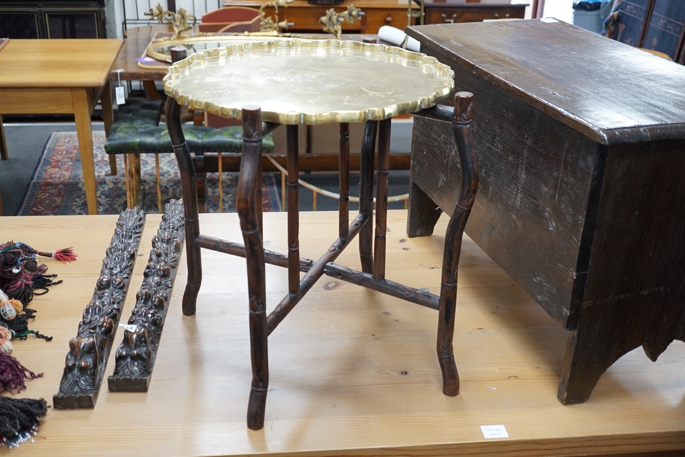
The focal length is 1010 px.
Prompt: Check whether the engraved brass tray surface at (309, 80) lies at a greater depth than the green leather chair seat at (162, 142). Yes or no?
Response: No.

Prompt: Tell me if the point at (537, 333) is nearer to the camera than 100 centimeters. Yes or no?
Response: No.

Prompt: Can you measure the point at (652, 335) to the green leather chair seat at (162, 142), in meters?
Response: My estimate is 1.989 meters.

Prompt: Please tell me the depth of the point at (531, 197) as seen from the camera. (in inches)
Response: Close to 79.4 inches.

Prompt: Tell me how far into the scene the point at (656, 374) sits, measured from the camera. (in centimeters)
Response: Approximately 208.0 centimeters.

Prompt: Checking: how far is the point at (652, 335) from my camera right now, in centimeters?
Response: Around 198.9 centimeters.

